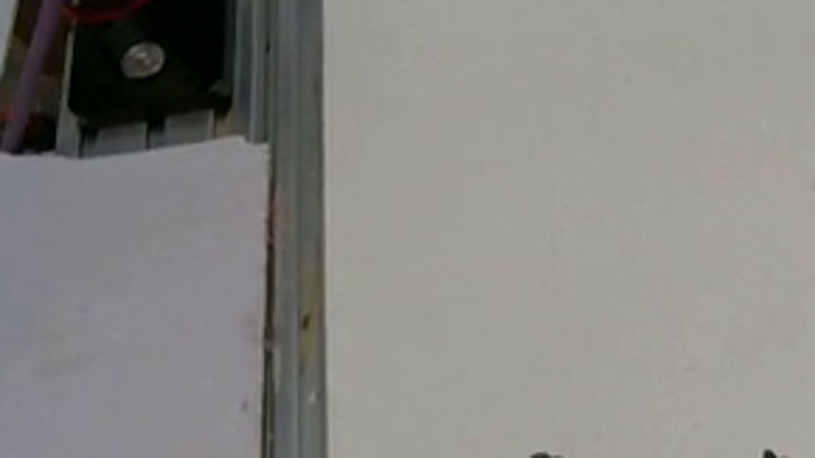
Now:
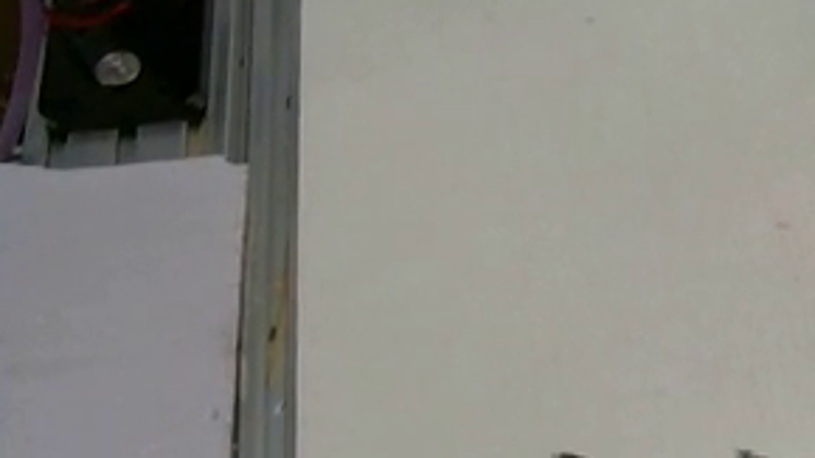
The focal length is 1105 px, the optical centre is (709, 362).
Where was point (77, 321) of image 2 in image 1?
[109, 316]
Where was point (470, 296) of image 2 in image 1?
[498, 274]
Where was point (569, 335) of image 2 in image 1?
[599, 311]
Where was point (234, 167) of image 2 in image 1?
[255, 147]
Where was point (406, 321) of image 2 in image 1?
[433, 303]
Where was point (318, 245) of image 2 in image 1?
[344, 229]
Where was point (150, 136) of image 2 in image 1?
[178, 126]
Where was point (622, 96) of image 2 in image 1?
[649, 59]
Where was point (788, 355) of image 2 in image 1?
out of view
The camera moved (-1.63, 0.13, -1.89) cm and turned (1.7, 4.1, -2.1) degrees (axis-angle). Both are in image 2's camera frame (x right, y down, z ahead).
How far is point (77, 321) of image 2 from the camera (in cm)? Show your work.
Match in image 1: (109, 316)
Lens distortion: small
Corrected for the turn = (109, 316) rotated by (-1.7, -4.1, 2.1) degrees = (5, 323)
Disparity in x = 5 - 77 = -72 px
Pixels from centre = 5 - 709 = -704 px
Depth = (focal length * move right - pixels from centre * move ahead) / disparity = (1105 * (-1.63) - (-704) * (-1.89)) / (-72) = (-1801.15 - 1330.56) / (-72) = -3131.71 / (-72) = 43.5 cm
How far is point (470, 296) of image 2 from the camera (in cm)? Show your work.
Match in image 1: (498, 274)
Lens distortion: small
Corrected for the turn = (498, 274) rotated by (-1.7, -4.1, 2.1) degrees = (418, 297)
Disparity in x = 418 - 470 = -52 px
Pixels from centre = 418 - 709 = -291 px
Depth = (focal length * move right - pixels from centre * move ahead) / disparity = (1105 * (-1.63) - (-291) * (-1.89)) / (-52) = (-1801.15 - 549.99) / (-52) = -2351.14 / (-52) = 45.2 cm
